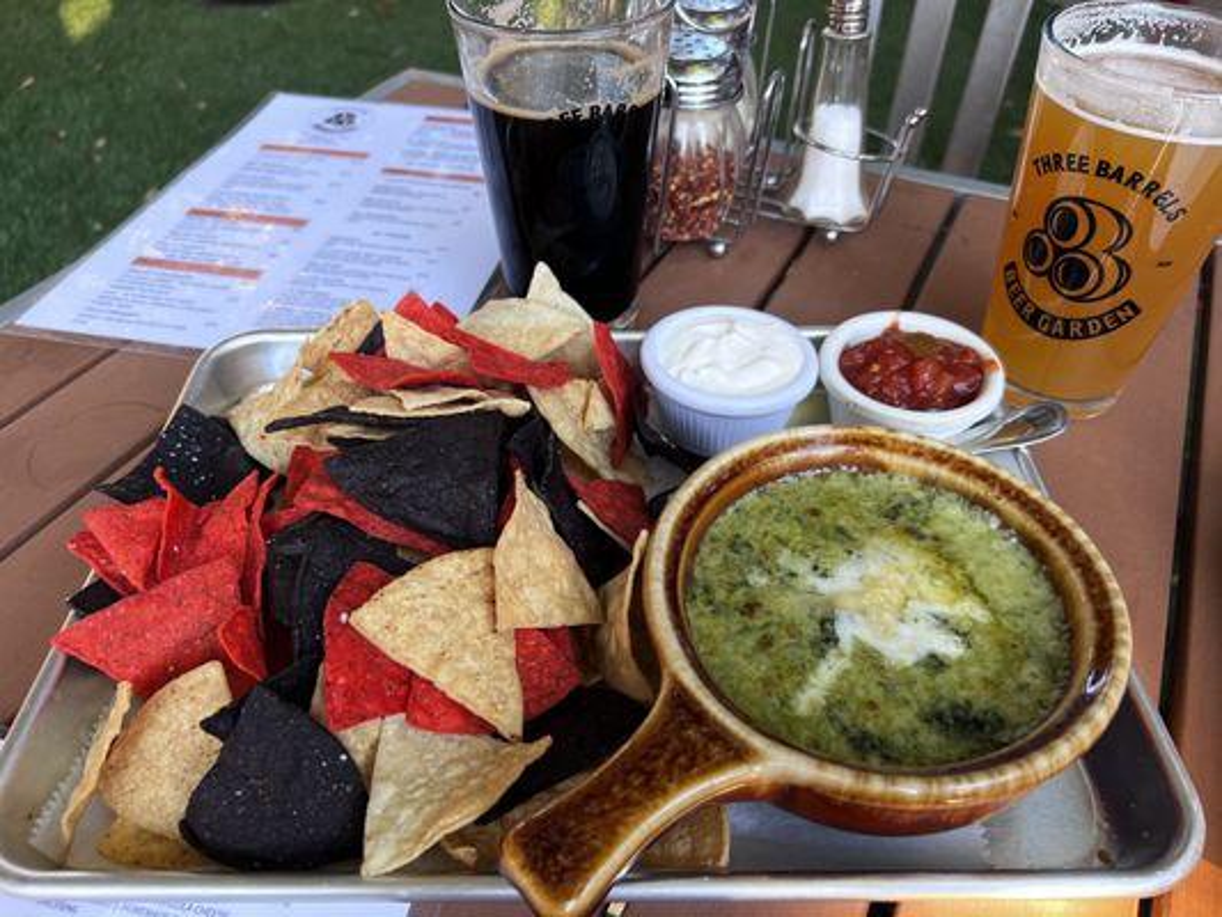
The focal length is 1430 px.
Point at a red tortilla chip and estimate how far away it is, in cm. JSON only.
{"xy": [159, 629], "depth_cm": 52.0}
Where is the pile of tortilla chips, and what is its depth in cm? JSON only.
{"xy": [374, 601], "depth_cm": 50.1}
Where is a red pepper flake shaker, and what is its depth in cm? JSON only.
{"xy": [698, 138], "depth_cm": 74.5}
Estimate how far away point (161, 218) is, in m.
0.83
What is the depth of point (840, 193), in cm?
78.8
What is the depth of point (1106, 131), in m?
0.58
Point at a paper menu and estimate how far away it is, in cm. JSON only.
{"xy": [294, 228], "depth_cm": 81.6}
